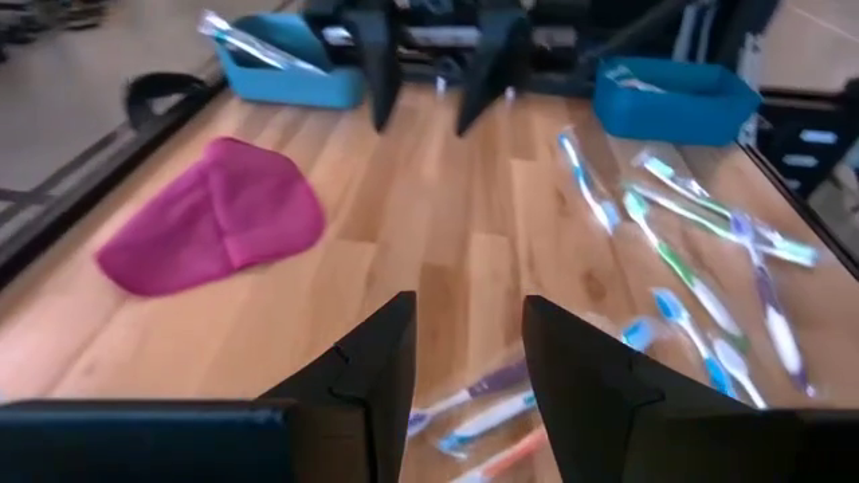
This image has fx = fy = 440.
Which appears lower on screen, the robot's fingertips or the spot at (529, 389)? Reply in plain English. The spot at (529, 389) is lower in the photo.
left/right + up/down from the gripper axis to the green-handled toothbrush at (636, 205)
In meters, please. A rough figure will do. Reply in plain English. The alignment correction needed for the green-handled toothbrush at (636, 205) in the gripper frame is 0.20 m to the right and 0.06 m down.
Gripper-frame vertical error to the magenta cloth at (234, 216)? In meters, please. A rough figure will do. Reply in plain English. The TCP, moving up or down in the gripper's own frame to center on the magenta cloth at (234, 216), needs to go 0.06 m down.
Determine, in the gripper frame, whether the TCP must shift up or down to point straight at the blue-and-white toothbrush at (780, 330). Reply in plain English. In the gripper frame, pointing straight at the blue-and-white toothbrush at (780, 330) requires the gripper to move down.
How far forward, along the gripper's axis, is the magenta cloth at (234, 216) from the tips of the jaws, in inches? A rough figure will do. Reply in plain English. The along-axis distance from the fingertips to the magenta cloth at (234, 216) works out to 12 in.
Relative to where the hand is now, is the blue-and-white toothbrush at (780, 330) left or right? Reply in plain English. With respect to the fingers, the blue-and-white toothbrush at (780, 330) is located on the right.
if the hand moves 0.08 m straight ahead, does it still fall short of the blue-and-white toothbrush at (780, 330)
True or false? true
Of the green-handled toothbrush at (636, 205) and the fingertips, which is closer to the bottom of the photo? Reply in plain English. The fingertips are closer to the bottom edge than the green-handled toothbrush at (636, 205).
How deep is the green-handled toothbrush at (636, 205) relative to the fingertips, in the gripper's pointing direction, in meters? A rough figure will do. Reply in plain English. Along where the gripper points, the separation between its tips and the green-handled toothbrush at (636, 205) is 0.35 m.
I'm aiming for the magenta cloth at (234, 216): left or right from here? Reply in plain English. To reach the magenta cloth at (234, 216), the hand has to go left.
